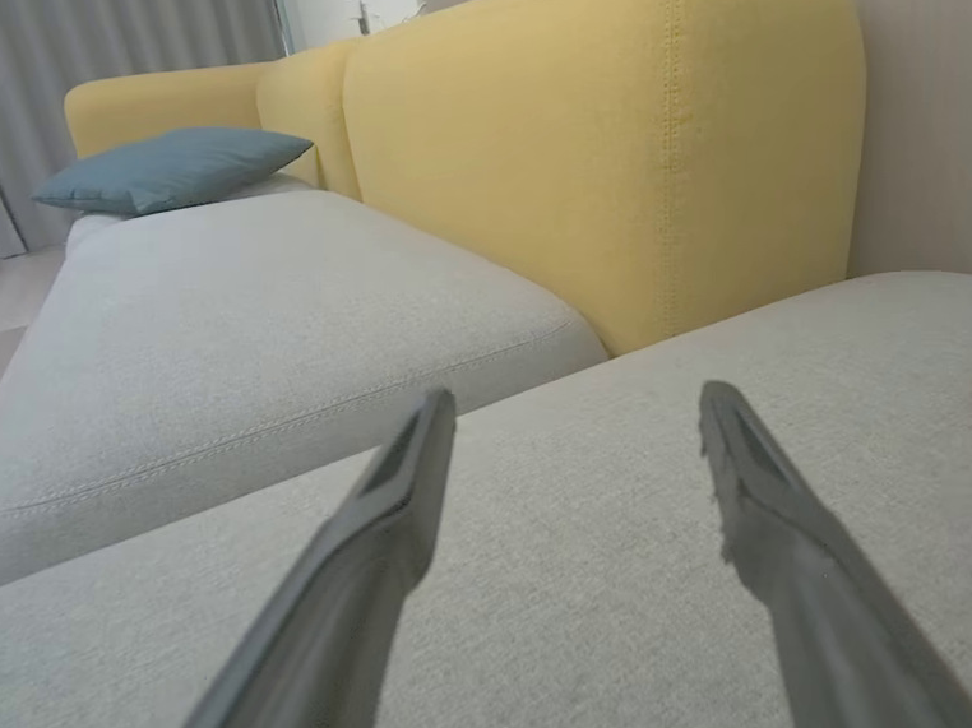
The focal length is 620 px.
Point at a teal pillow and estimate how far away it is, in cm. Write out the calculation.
Location: (174, 171)
Endpoints: (33, 198), (310, 142)
Span in pixels = √((310 - 33)² + (198 - 142)²) = 283 px
True span ≈ 66.2 cm
Distance = focal length × true span / span in pixels = 620 × 66.2 / 283 = 145.0 cm
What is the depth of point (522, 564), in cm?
26.4
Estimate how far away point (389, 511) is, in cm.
7.7
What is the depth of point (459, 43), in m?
0.863
